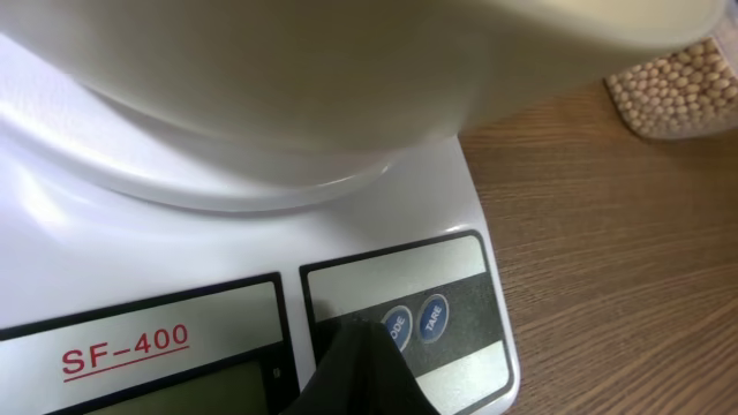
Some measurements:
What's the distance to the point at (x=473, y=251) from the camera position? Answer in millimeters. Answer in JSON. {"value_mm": 130}
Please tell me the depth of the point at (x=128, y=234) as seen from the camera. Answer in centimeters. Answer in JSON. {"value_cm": 8.2}
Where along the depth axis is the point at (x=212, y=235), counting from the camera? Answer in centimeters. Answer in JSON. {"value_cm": 9.0}
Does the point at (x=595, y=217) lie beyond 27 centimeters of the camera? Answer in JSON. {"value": false}
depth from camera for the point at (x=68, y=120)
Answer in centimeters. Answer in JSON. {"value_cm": 7.3}
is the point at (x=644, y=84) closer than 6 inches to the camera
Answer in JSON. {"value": false}
